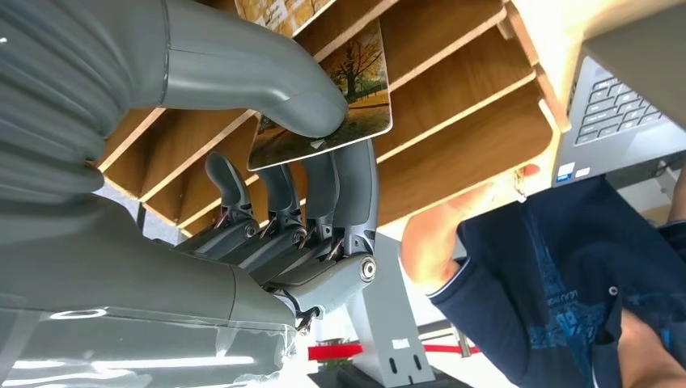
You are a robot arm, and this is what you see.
Question: How much distance separates the camera from pixel x=439, y=273? Roughly is fine. Say it as you would aloud.
Answer: Fifty centimetres

Question: Could you estimate how far pixel x=571, y=257 is from the camera? Roughly is fine. Say it as you would aloud.
Answer: Fifty-six centimetres

Question: Pixel x=597, y=217 — depth? Roughly is fine. Say it as you would aloud.
Answer: Fifty-nine centimetres

Question: How far from the camera would you say pixel x=619, y=325 is? Roughly is fine. Say it as you would aloud.
Answer: Fifty-one centimetres

Question: Work out how far pixel x=462, y=308 is from the camera's viewpoint. Roughly is fine. Say it as you would aloud.
Answer: Fifty-two centimetres

